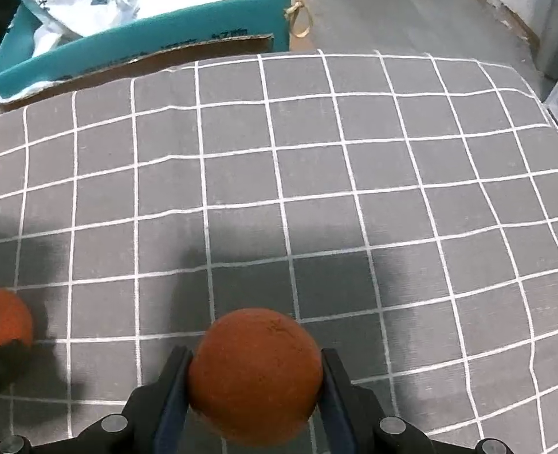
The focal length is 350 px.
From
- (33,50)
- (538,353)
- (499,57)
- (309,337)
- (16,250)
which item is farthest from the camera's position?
(499,57)

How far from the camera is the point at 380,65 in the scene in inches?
8.46

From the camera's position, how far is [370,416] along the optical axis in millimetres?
75

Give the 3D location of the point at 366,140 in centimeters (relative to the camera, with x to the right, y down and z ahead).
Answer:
(5.2, -5.2, 20.2)

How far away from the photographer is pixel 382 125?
204 millimetres

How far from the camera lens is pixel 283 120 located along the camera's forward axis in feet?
0.667

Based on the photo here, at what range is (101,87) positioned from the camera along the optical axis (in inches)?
7.65

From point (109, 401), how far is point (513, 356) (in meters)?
0.205

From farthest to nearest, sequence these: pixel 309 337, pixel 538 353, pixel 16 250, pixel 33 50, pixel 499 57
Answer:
1. pixel 499 57
2. pixel 33 50
3. pixel 16 250
4. pixel 538 353
5. pixel 309 337

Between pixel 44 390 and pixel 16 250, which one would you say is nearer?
pixel 44 390

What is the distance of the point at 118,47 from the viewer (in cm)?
31.0

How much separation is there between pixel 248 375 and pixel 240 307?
0.079 m

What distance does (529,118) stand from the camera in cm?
19.5

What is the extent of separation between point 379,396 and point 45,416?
17.1 cm

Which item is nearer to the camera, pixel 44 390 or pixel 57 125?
pixel 44 390

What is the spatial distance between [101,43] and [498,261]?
0.386m

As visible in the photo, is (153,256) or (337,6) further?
(337,6)

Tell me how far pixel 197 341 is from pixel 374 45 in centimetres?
96.1

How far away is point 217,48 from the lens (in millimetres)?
350

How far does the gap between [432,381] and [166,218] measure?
0.159 m

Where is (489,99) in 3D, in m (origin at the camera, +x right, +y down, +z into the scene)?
(0.147, -0.092, 0.204)

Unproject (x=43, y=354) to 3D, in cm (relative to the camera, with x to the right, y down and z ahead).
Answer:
(-12.7, 6.6, 15.0)

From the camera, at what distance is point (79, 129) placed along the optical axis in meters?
0.192
